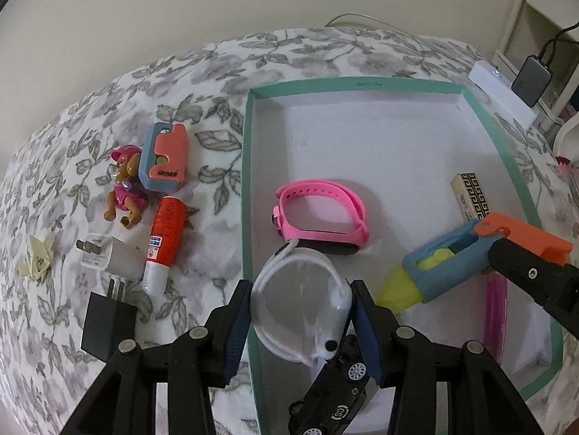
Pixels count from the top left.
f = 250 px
Operator: Wider than 4 inches? I mean the white watch near (288, 344). Answer in JSON.
Robot: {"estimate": false}
Operator: What's the camera depth reading for the white watch near (288, 344) (inches)? Answer in JSON.
Robot: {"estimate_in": 4.2}
Operator: Estimate the distance between the camera and the pink watch near (339, 243). Use inches. Answer in JSON.
Robot: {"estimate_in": 5.8}
Operator: What is the true 3D distance from the white watch near (288, 344) to the pink watch near (339, 243) (inches)? Answer in JSON.
Robot: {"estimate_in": 2.6}
